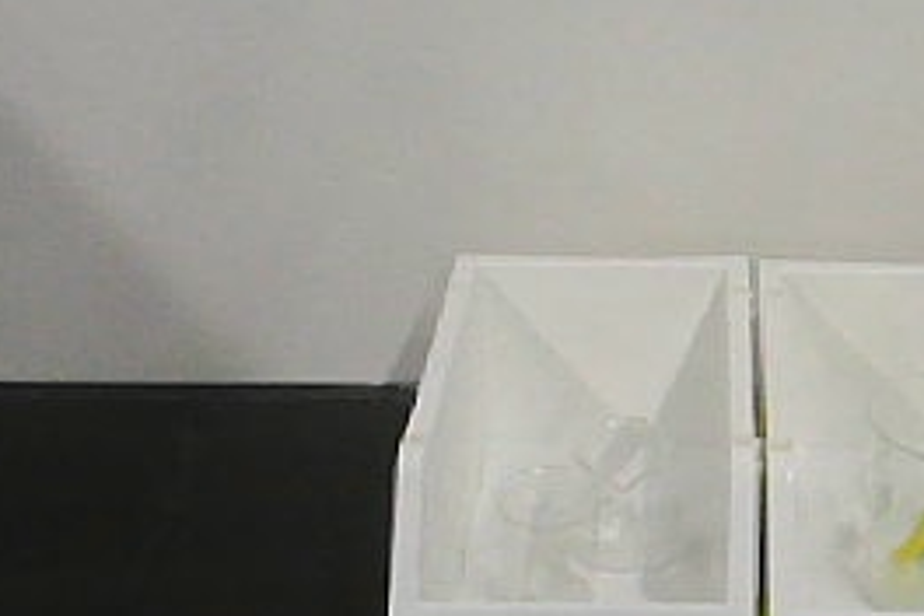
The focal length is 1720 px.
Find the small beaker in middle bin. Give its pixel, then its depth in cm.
(918, 425), 91.1 cm
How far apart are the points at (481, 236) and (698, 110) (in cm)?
14.3
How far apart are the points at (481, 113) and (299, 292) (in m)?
0.15
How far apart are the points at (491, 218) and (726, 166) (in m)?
0.14
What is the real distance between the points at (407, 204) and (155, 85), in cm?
14.8
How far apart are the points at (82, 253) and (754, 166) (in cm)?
38.2
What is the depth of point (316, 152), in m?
0.94
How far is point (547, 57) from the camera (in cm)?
92.1
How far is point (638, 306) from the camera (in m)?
0.91
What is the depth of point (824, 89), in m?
0.93
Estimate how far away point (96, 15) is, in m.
0.92
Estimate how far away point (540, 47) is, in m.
0.92
